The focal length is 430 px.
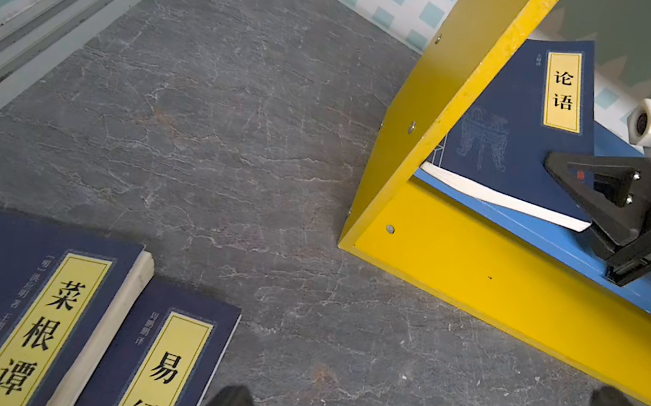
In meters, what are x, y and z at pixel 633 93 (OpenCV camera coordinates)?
(0.481, -0.159, 0.579)

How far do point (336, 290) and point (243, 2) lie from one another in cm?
34.7

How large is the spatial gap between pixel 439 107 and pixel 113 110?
28.9 cm

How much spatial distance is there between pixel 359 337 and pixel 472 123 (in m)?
0.200

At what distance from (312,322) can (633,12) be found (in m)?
0.561

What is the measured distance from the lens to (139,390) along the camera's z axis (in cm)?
31.3

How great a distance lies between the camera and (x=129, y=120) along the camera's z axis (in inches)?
16.41

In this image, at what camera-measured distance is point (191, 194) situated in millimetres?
402

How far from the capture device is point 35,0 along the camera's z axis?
1.628 ft

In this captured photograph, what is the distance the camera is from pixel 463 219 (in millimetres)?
476

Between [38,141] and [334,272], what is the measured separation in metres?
0.250

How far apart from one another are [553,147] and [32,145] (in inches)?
15.89

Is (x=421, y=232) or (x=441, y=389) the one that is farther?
(x=421, y=232)

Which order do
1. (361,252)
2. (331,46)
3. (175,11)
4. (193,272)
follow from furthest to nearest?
(331,46) → (175,11) → (361,252) → (193,272)

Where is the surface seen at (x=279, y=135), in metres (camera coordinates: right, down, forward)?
(-0.043, -0.067, 0.462)

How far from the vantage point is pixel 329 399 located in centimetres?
35.8

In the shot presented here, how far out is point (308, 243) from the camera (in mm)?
415

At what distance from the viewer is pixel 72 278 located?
0.315 meters

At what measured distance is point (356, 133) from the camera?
50.0 cm

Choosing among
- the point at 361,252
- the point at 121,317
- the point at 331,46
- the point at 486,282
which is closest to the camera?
the point at 121,317

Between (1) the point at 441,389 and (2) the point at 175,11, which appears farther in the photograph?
(2) the point at 175,11

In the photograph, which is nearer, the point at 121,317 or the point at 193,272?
the point at 121,317

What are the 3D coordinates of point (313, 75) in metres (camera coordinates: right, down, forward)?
(-0.010, -0.145, 0.522)
